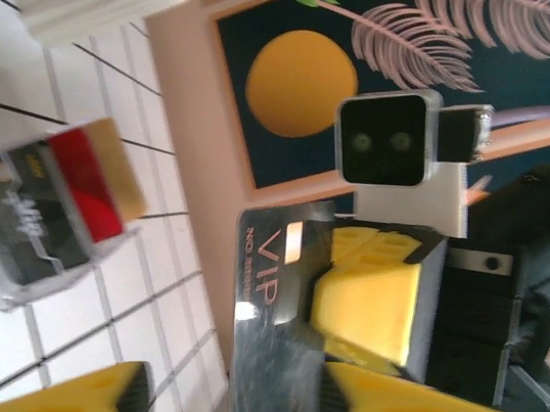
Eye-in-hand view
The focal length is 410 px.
<question>To put the dark VIP card at (27, 225) at the red credit card at (72, 148), which way in the frame must it move? Answer with up or down.</question>
<answer>Up.</answer>
<question>For the red credit card at (72, 148) to end up horizontally centred in the image, which way sideways does it need to move?</question>
<answer>Right.</answer>
<question>Hey, is the dark VIP card at (27, 225) off to the left of your fingertips? Reply YES or NO.</question>
<answer>YES.</answer>
